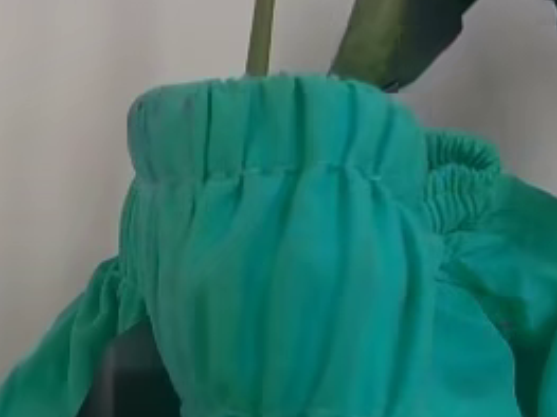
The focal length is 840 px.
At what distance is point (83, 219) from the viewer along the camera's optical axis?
0.868 feet

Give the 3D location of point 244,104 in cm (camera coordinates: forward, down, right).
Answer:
(7.0, -0.8, -0.3)

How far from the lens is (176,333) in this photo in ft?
0.215

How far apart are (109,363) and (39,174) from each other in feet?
0.703

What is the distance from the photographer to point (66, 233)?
25.9cm

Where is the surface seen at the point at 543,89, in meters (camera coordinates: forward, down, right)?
(0.353, -0.046, 0.102)

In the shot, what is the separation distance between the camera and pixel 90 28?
325mm

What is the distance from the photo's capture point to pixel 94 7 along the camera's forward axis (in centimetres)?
33.4

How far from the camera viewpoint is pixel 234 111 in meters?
0.070

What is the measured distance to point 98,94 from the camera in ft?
0.993

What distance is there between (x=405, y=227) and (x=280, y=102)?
1.4cm

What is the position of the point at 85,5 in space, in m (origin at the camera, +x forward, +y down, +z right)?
(0.334, -0.082, -0.077)

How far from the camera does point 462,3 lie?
0.273 metres

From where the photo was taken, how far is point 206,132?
2.78 inches

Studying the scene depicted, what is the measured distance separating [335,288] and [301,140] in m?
0.013
